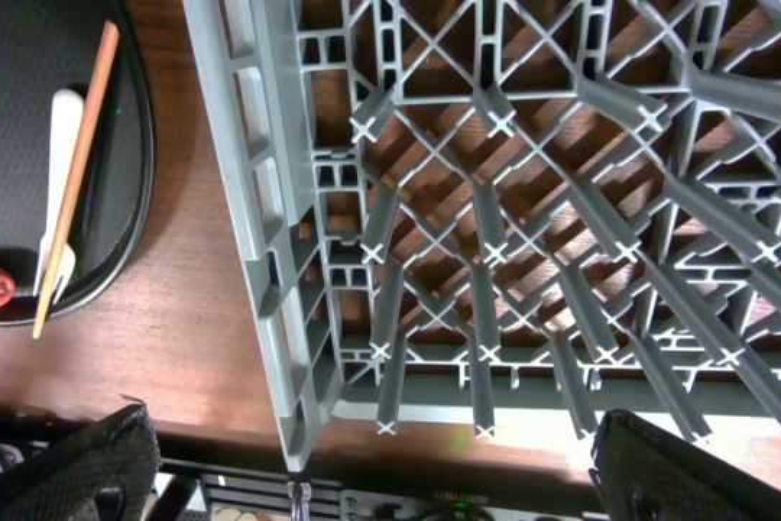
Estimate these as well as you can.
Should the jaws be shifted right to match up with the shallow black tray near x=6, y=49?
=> No.
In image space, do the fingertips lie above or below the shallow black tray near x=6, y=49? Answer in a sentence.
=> The fingertips appear below the shallow black tray near x=6, y=49 in the 2D image.
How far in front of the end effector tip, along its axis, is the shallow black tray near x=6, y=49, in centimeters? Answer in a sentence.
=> The fingertips would draw level with the shallow black tray near x=6, y=49 after a forward move of 23.2 cm.
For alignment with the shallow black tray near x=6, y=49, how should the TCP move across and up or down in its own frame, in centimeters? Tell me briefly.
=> It's 22.4 cm left and 7.0 cm up.
